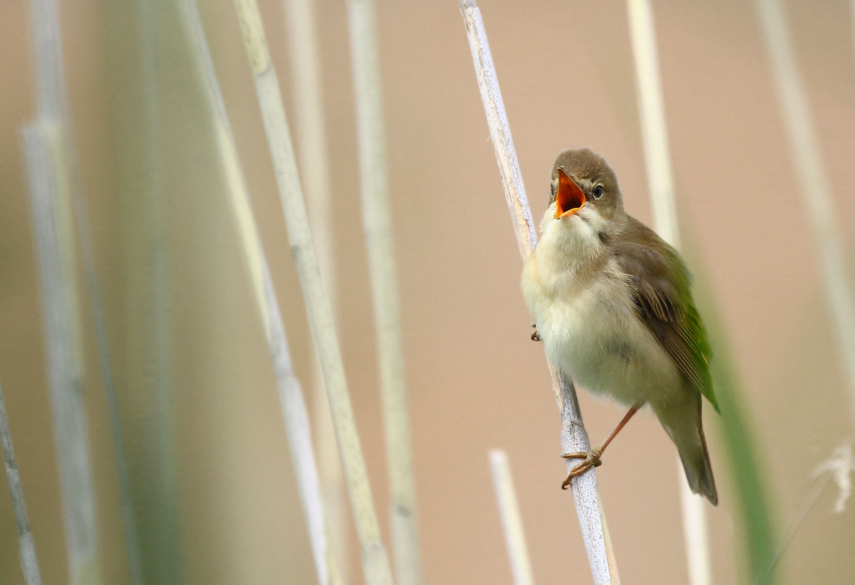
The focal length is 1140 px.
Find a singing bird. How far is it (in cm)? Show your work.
Position in the image: (620, 312)
Edge pixels: (556, 158), (712, 502)
Apparent size = √((712 - 556)² + (502 - 158)²) = 378 px
Real size ≈ 10.3 cm
Distance = focal length · real size / apparent size = 1140 · 10.3 / 378 = 31.1 cm
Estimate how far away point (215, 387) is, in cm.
28.6
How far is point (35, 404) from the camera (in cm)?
42.0
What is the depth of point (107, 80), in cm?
24.3
